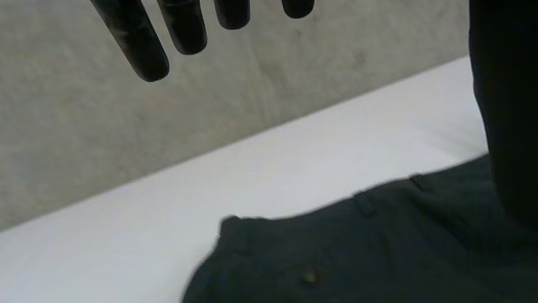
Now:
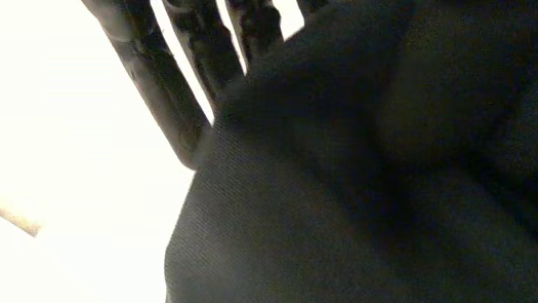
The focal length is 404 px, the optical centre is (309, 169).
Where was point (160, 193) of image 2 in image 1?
[90, 260]
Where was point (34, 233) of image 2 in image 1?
out of view
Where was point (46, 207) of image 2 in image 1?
out of view
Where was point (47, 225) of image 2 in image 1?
out of view
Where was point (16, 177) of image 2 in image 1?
out of view
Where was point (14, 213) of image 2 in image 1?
out of view
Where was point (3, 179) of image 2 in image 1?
out of view
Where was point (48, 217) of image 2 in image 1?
out of view
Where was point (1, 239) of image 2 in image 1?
out of view
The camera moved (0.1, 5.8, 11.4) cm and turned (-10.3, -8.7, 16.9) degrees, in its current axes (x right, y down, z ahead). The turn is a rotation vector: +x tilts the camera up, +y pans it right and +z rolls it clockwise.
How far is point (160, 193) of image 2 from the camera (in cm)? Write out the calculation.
Match in image 1: (90, 260)
Lens distortion: small
Corrected for the turn = (90, 260) rotated by (10.3, 8.7, -16.9) degrees = (191, 229)
Parallax in y = 229 - 193 = 36 px
Pixels from centre = 229 - 169 = 60 px
Depth = (focal length * move down - pixels from centre * move ahead) / parallax = (404 * 5.8 - 60 * 11.4) / 36 = (2343.2 - 684) / 36 = 1659.2 / 36 = 46.1 cm
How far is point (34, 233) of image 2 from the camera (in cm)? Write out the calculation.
Match in image 1: out of view, so can't triangulate
Depth: about 61.5 cm
